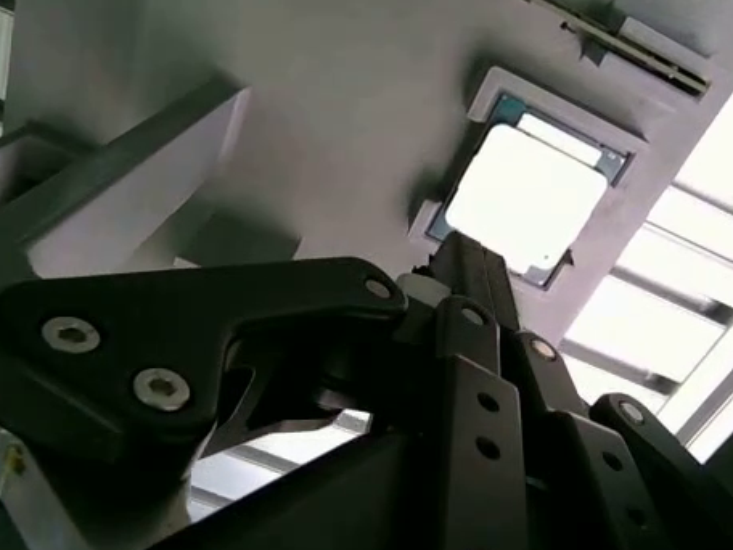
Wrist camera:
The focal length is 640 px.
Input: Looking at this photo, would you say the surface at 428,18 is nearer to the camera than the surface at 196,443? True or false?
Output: false
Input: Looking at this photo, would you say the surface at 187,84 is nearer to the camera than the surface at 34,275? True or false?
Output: false
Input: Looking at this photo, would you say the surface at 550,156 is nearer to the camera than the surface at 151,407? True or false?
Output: false
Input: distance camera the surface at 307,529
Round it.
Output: 7 centimetres
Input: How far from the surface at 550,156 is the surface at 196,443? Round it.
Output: 16 centimetres
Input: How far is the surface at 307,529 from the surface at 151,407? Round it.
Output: 2 centimetres
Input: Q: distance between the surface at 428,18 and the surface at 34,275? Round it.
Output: 14 centimetres
